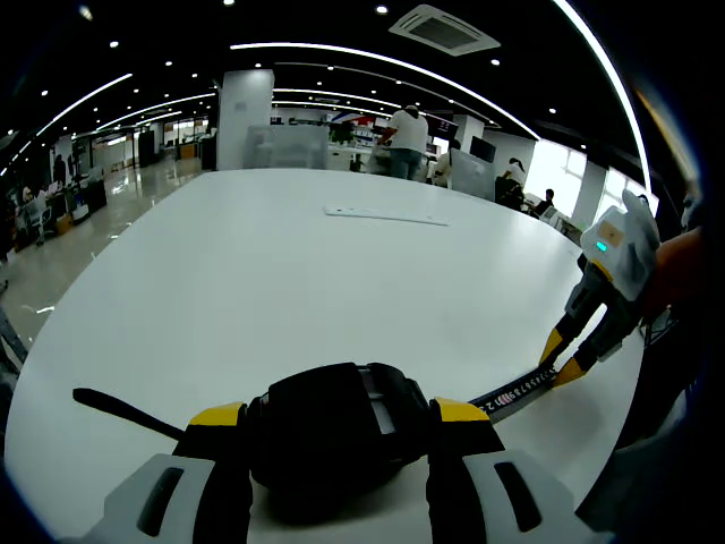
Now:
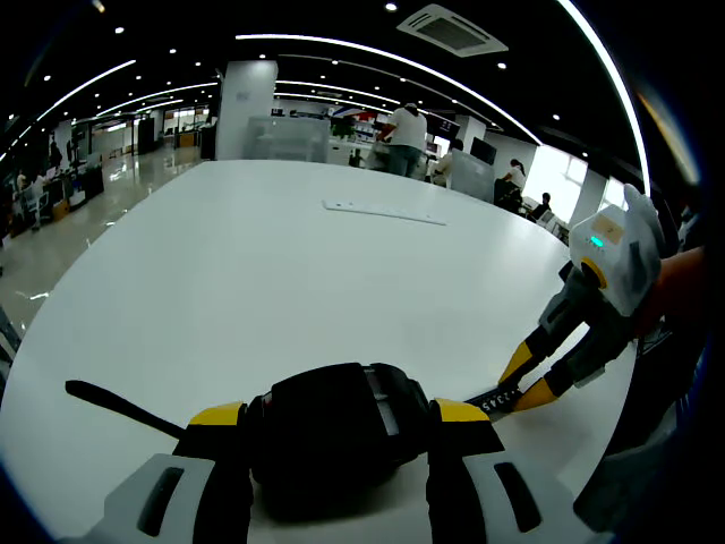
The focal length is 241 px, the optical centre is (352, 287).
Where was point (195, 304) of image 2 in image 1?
[200, 313]
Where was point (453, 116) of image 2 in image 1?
[451, 116]
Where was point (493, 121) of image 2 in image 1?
[491, 119]
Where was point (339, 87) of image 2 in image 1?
[336, 93]
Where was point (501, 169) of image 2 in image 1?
[500, 166]
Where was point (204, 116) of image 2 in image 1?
[203, 127]
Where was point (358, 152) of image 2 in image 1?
[358, 157]
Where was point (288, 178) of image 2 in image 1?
[289, 186]
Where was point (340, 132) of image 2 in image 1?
[339, 137]
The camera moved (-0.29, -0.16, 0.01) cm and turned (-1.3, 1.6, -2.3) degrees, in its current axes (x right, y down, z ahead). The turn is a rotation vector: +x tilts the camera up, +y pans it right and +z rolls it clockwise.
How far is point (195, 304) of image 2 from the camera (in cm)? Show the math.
Match in image 1: (200, 313)
Lens distortion: too large to triangulate
Depth ≈ 19.7 cm
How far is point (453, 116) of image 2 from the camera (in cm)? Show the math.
Match in image 1: (451, 116)
Lens distortion: too large to triangulate
Depth ≈ 534.6 cm
